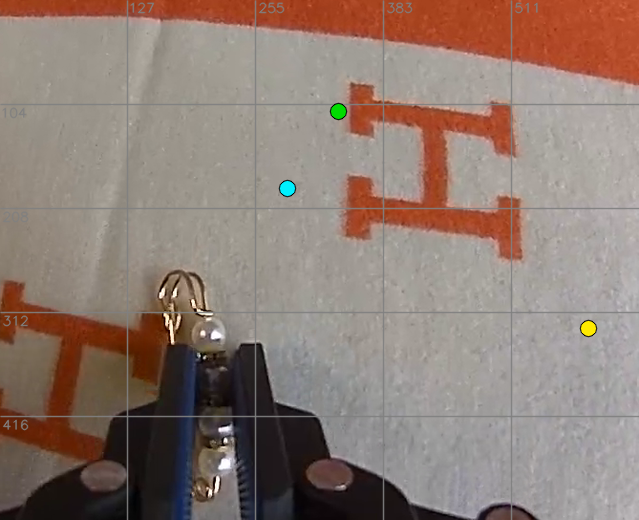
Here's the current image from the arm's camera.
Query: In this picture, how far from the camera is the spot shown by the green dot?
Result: 15.2 cm.
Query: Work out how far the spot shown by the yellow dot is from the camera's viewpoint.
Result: 13.7 cm.
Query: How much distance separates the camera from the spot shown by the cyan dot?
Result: 14.5 cm.
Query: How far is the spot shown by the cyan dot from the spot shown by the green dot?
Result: 2.6 cm.
